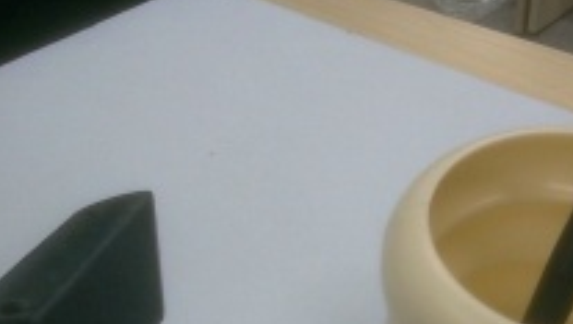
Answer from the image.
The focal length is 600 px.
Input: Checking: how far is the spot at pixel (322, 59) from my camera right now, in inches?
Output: Around 17.5 in
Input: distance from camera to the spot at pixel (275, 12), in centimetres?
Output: Around 51.5 cm
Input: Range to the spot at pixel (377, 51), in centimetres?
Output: Around 44.3 cm
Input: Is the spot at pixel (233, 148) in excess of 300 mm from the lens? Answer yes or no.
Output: Yes
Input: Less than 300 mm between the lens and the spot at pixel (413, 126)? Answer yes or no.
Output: No
